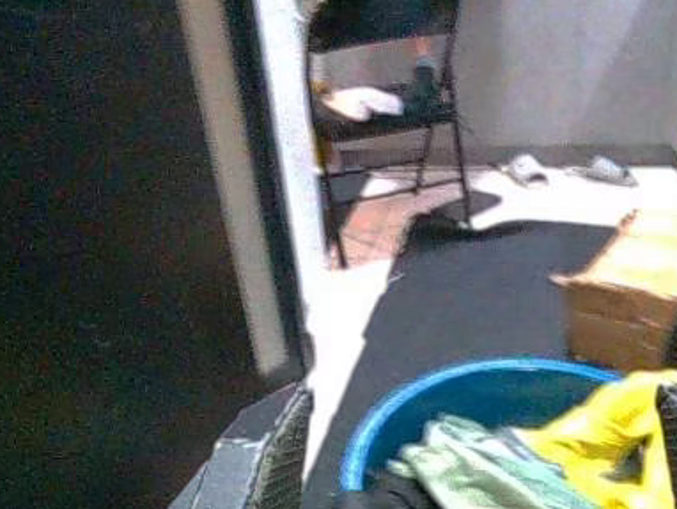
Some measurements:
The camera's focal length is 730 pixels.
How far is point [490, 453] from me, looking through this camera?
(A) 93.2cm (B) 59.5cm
B
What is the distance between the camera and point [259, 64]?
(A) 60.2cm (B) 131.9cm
B
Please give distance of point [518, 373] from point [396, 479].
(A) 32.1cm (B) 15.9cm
B
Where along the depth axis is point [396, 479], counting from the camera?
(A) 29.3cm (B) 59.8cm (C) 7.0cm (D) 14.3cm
B
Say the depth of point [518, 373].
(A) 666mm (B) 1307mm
A
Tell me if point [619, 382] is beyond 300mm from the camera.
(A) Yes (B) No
A
